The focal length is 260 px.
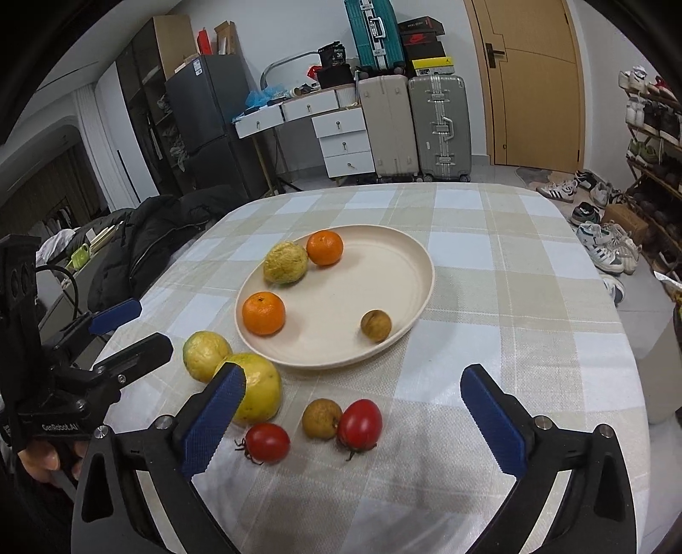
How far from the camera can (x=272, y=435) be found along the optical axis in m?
0.150

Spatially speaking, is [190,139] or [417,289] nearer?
[417,289]

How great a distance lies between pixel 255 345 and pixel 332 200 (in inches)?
14.18

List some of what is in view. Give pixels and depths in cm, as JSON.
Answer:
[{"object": "table", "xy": [512, 298], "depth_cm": 22.2}, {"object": "wrinkled yellow fruit", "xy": [284, 262], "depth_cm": 27.5}, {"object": "cream plate", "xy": [409, 272], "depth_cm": 27.0}, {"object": "small brown fruit", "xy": [375, 325], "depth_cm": 20.8}]

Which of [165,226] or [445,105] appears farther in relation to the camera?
[445,105]

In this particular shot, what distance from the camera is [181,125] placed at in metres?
2.039

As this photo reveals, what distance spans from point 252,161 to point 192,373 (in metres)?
2.930

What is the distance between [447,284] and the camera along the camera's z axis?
0.840 feet

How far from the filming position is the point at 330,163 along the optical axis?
6.851 ft

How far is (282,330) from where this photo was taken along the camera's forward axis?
0.820 feet

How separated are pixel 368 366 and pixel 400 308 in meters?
0.064

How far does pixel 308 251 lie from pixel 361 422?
211mm

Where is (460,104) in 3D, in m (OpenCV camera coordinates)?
(0.809, -1.435, 1.456)

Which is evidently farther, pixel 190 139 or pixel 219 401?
pixel 190 139

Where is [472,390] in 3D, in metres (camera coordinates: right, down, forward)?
(0.050, 0.040, 0.097)

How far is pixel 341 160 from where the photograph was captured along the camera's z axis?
2.039 meters

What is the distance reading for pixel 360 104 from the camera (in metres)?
1.652

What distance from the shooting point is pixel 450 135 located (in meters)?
1.648
